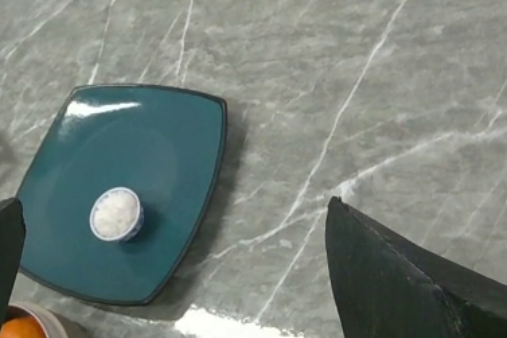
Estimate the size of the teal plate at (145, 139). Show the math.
Physical size ≈ 18.6 cm
Edges: (80, 298), (150, 86)
Size in the image = √((150 − 80)² + (298 − 86)²) = 223 px
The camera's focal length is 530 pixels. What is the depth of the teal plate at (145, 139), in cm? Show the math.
Depth = focal length × physical size ÷ size in the image = 530 × 18.6 ÷ 223 = 44.2 cm
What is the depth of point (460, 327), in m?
0.072
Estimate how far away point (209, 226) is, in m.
0.397
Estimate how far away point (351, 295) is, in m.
0.122
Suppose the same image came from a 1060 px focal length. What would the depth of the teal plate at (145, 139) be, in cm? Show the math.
Depth = focal length × physical size ÷ size in the image = 1060 × 18.6 ÷ 223 = 88.4 cm
